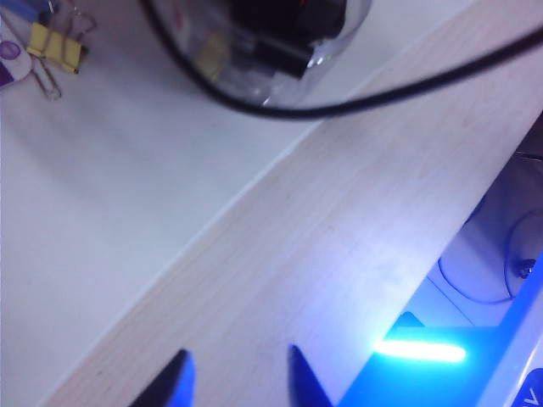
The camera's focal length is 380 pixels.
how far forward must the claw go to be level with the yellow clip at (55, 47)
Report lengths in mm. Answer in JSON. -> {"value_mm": 152}
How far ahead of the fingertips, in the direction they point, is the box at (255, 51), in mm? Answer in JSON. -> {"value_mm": 55}
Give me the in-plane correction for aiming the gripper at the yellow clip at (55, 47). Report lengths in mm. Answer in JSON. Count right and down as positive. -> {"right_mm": -110, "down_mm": -53}
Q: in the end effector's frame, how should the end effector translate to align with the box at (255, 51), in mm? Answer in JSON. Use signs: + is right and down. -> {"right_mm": 2, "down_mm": -64}
